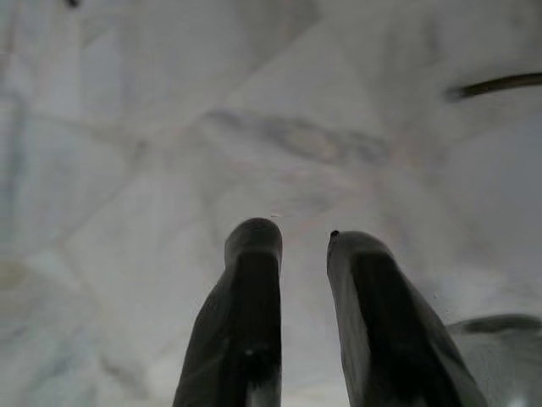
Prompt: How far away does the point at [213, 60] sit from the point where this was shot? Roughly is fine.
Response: 81 cm

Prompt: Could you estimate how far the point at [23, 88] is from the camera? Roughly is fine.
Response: 87 cm

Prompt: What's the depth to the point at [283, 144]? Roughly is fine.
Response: 75 cm

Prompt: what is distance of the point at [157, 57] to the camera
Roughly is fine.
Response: 83 cm

